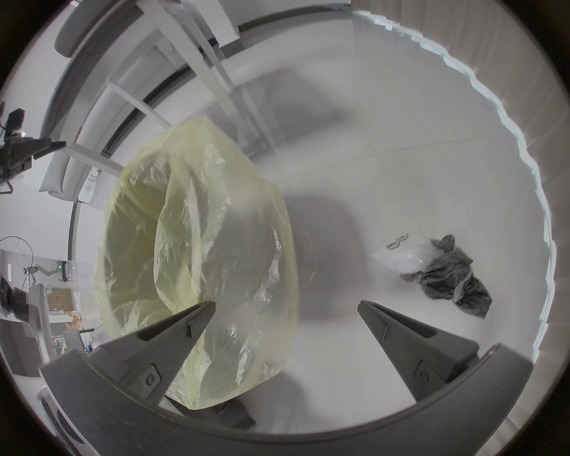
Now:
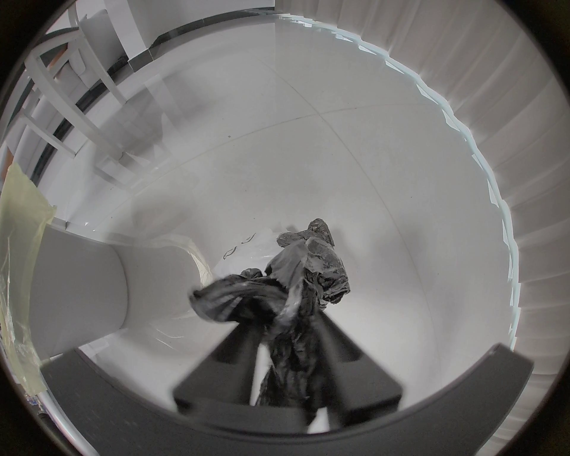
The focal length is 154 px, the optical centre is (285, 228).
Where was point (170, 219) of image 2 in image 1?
[329, 210]
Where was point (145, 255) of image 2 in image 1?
[300, 236]
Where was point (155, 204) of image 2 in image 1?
[311, 194]
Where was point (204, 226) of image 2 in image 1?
[360, 221]
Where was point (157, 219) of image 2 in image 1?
[315, 208]
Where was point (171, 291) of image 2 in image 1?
[324, 268]
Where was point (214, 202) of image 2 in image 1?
[368, 204]
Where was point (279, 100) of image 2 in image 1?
[406, 123]
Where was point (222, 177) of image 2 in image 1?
[373, 185]
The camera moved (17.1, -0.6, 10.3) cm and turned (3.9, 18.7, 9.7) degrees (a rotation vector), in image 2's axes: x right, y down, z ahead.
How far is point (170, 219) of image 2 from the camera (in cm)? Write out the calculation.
Match in image 1: (329, 210)
Lens distortion: too large to triangulate
Estimated depth: about 21.9 cm
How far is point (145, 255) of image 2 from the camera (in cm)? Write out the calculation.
Match in image 1: (300, 236)
Lens distortion: too large to triangulate
Estimated depth: about 20.4 cm
